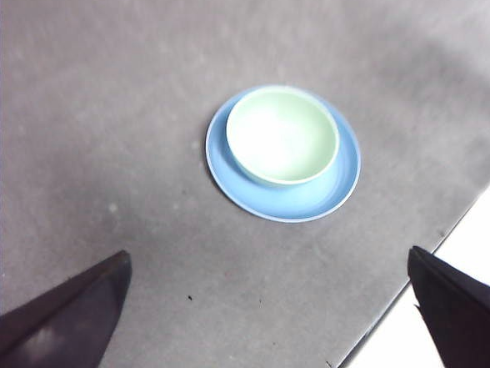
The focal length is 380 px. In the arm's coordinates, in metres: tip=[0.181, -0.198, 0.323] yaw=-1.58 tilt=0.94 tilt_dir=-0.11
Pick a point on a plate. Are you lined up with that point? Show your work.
Plate: at (344, 180)
Where the gripper would land, going straight down: (232, 364)
Offset right in the image: about 0.131 m
Offset up in the image: about 0.209 m
Image right, in the arm's axes = (cos(yaw), sin(yaw)) = (cos(-1.58), sin(-1.58)) = (-0.009, -1.000)
Image up, in the arm's axes = (-sin(yaw), cos(yaw)) = (1.000, -0.009)
Move = offset right * image right + offset up * image up = 0.131 * (-0.009, -1.000) + 0.209 * (1.000, -0.009) = (0.208, -0.133) m
Target = tip + move = (0.181, -0.198) + (0.208, -0.133) = (0.389, -0.331) m
Distance to move = sqrt(0.208^2 + (-0.133)^2) = 0.247 m
Lined up (within 0.02 m)? 0.247 >= 0.02, so no
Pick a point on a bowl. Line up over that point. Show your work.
Bowl: at (282, 136)
Where the gripper would land, going straight down: (232, 364)
Offset right in the image: about 0.053 m
Offset up in the image: about 0.278 m
Image right, in the arm's axes = (cos(yaw), sin(yaw)) = (cos(-1.58), sin(-1.58)) = (-0.009, -1.000)
Image up, in the arm's axes = (-sin(yaw), cos(yaw)) = (1.000, -0.009)
Move = offset right * image right + offset up * image up = 0.053 * (-0.009, -1.000) + 0.278 * (1.000, -0.009) = (0.278, -0.056) m
Target = tip + move = (0.181, -0.198) + (0.278, -0.056) = (0.459, -0.254) m
Distance to move = sqrt(0.278^2 + (-0.056)^2) = 0.284 m
Lined up before moving (within 0.02 m)? 0.284 >= 0.02, so no
